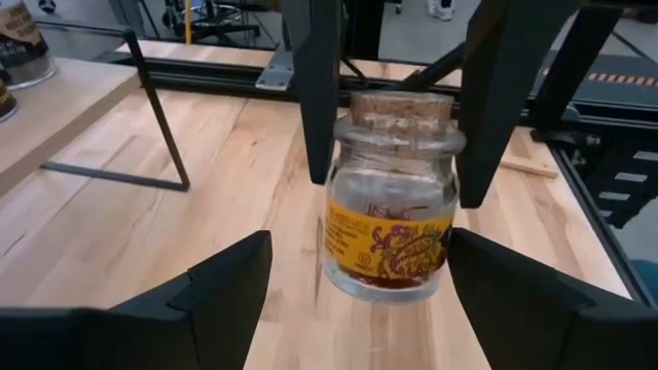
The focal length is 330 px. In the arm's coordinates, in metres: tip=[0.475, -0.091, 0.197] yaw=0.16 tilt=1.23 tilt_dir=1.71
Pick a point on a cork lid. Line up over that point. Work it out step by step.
Cork lid: pixel (396, 112)
Going straight down, the gripper lands at: (362, 246)
Gap right in the picture ≈ 0.004 m
Gap up in the picture ≈ 0.006 m
Picture right, in the arm's axes = (cos(yaw), sin(yaw)) = (cos(0.16), sin(0.16)) = (0.987, 0.159)
Picture up, in the arm's axes = (-sin(yaw), cos(yaw)) = (-0.159, 0.987)
Move = gap right · picture right + gap up · picture up = 0.004 · (0.987, 0.159) + 0.006 · (-0.159, 0.987) = (0.003, 0.007) m
New position = tip + move = (0.475, -0.091) + (0.003, 0.007) = (0.478, -0.084) m
Length of the move = √(0.003² + 0.007²) = 0.008 m
Lined up to begin with (within 0.02 m)? 0.008 < 0.02, so yes
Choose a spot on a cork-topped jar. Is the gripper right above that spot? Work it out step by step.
Cork-topped jar: pixel (392, 186)
Going straight down, the gripper lands at: (362, 246)
Gap right in the picture ≈ 0.004 m
Gap up in the picture ≈ -0.005 m (measured in the arm's xy plane; from this camera angle, the point appears above the landing spot)
Picture right, in the arm's axes = (cos(yaw), sin(yaw)) = (cos(0.16), sin(0.16)) = (0.987, 0.159)
Picture up, in the arm's axes = (-sin(yaw), cos(yaw)) = (-0.159, 0.987)
Move = gap right · picture right + gap up · picture up = 0.004 · (0.987, 0.159) + (-0.005) · (-0.159, 0.987) = (0.005, -0.004) m
New position = tip + move = (0.475, -0.091) + (0.005, -0.004) = (0.480, -0.095) m
Length of the move = √(0.005² + (-0.004)²) = 0.006 m
Lined up (within 0.02 m)? 0.006 < 0.02, so yes
